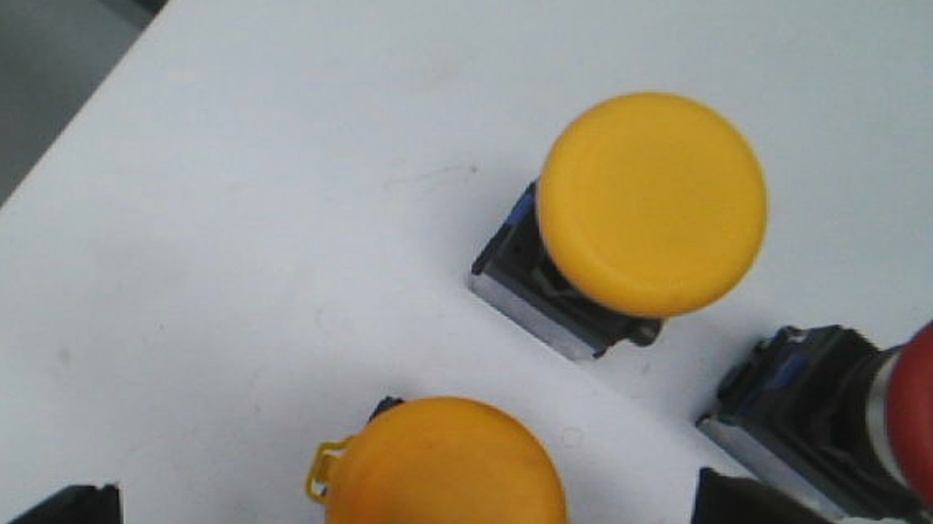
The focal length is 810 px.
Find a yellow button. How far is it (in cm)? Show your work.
Location: (653, 211)
Edges: (538, 205), (765, 205)
Span in the image = 765 - 538 = 227 px
Real span ≈ 3.8 cm
Distance = focal length × real span / span in the image = 810 × 3.8 / 227 = 13.6 cm
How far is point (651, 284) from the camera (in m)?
0.132
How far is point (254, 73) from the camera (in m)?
0.210
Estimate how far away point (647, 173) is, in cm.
13.4
